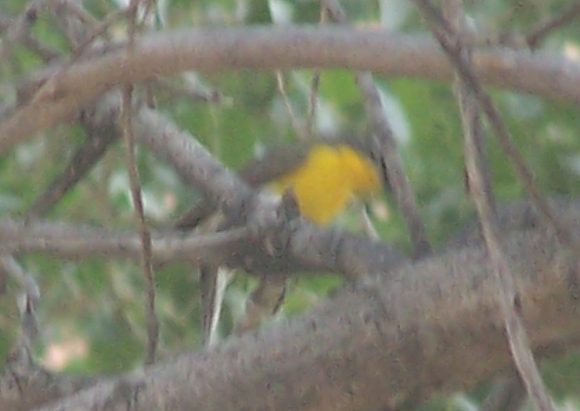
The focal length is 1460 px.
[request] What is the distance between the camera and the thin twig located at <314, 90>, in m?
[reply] about 0.902 m
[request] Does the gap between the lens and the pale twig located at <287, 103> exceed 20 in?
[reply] yes
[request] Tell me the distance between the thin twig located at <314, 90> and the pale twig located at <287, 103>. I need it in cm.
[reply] about 5.0 cm
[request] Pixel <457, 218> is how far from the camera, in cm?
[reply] about 86.1 cm
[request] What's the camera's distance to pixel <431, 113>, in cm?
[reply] about 88.0 cm
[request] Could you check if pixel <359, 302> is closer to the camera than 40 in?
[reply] yes
